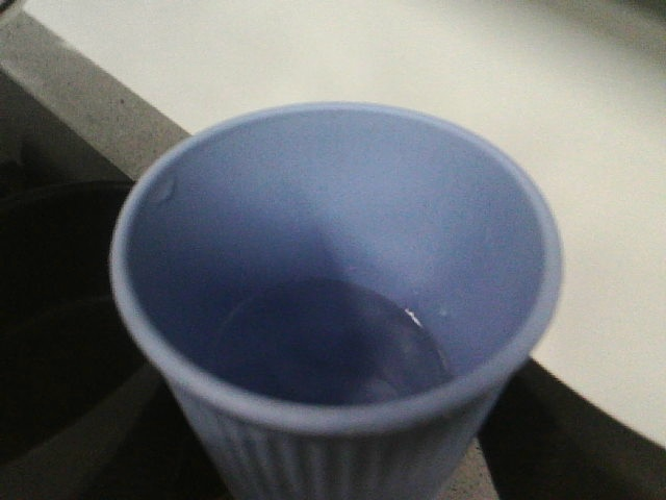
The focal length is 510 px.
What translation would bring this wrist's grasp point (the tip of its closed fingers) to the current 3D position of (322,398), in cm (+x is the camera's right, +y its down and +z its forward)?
(-0.5, 1.4, 3.0)

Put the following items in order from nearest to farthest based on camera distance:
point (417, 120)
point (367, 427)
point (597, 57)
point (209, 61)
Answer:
point (367, 427) < point (417, 120) < point (597, 57) < point (209, 61)

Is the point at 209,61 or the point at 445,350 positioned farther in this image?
the point at 209,61

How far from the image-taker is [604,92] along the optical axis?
12.08 inches

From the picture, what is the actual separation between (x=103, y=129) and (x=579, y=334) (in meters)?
0.480

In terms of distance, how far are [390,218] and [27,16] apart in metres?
0.710

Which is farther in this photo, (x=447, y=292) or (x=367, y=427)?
(x=447, y=292)

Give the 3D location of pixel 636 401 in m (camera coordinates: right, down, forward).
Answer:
(0.217, 0.118, 0.373)

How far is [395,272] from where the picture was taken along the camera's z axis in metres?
0.151

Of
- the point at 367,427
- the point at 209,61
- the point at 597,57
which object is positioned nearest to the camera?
the point at 367,427

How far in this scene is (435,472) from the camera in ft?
0.319

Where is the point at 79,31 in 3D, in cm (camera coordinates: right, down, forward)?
(-30.1, -24.2, 60.1)

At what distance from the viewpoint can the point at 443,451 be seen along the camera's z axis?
0.090 metres

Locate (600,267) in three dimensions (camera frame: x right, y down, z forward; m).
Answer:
(0.179, 0.019, 0.349)

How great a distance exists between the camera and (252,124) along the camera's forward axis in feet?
0.415

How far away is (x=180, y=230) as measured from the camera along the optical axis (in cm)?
11.7

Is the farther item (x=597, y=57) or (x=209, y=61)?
(x=209, y=61)

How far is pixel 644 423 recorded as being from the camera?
0.376 metres

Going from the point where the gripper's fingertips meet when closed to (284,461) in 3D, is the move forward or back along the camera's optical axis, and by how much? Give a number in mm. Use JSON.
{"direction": "back", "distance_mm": 32}

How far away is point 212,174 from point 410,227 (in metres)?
0.055

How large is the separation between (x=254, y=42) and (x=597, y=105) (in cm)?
28.5

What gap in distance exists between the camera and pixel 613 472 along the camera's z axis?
65 mm

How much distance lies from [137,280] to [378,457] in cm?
5.3

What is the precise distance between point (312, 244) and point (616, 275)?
0.277m

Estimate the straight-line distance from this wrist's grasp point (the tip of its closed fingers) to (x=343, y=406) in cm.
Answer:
1.9

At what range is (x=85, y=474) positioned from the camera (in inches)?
2.67

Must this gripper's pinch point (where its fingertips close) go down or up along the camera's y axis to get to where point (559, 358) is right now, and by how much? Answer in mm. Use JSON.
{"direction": "down", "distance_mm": 61}
